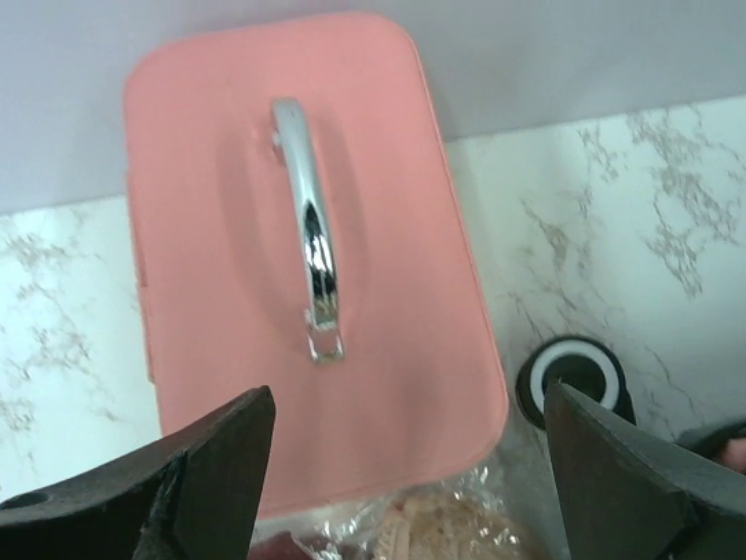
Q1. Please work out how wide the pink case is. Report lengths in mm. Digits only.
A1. 122

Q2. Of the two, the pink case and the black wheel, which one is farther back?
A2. black wheel

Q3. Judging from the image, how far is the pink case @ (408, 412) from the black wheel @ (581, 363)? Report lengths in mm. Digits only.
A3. 133

